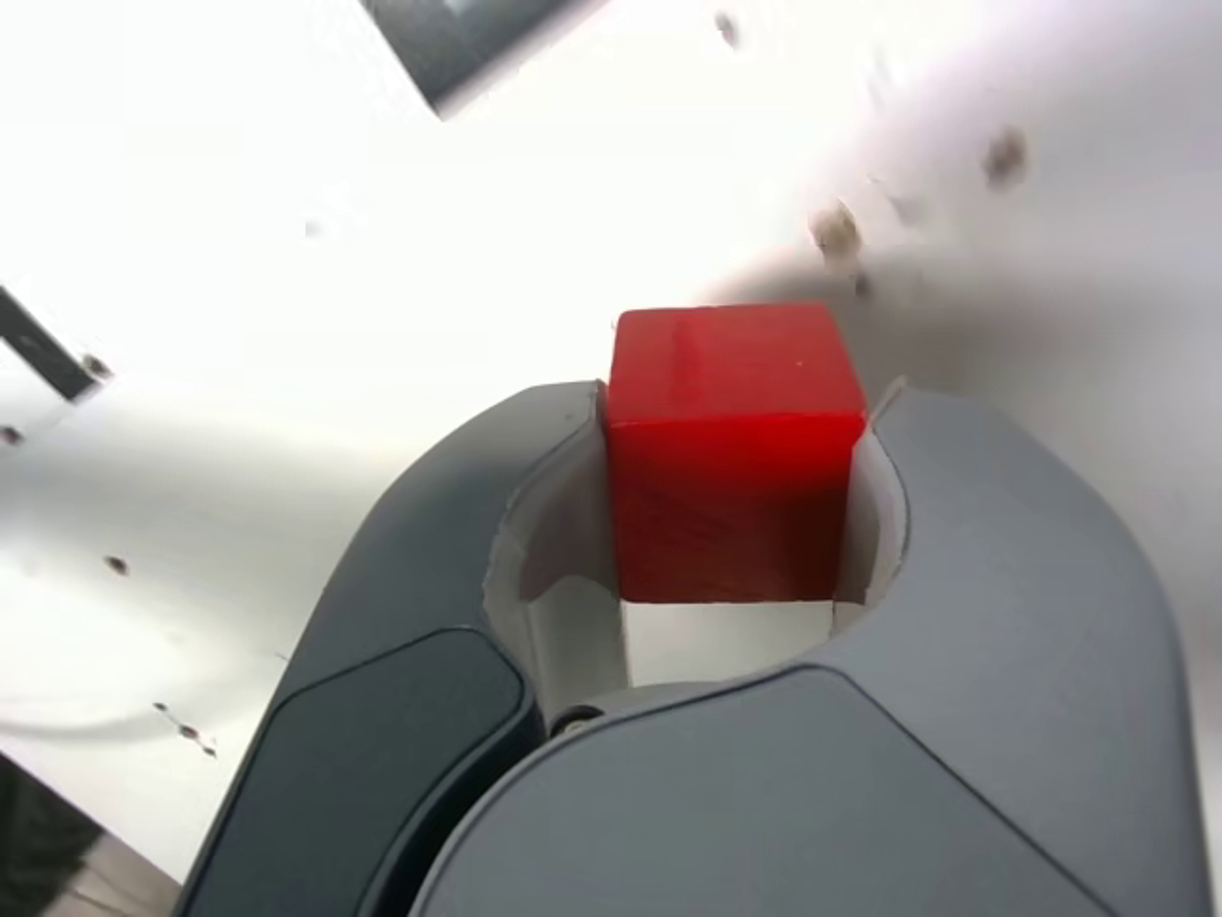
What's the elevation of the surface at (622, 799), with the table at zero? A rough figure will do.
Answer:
It's 16 cm up.
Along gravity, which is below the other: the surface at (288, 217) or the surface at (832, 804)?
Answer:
It's the surface at (288, 217).
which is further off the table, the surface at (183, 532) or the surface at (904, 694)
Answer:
It's the surface at (904, 694).
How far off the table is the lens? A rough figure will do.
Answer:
It's 20 cm up.
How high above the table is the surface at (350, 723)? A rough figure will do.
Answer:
It's 16 cm up.
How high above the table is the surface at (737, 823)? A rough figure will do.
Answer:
It's 17 cm up.
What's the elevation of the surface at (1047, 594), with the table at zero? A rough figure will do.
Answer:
Its height is 14 cm.
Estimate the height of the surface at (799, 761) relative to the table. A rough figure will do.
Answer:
Its height is 16 cm.
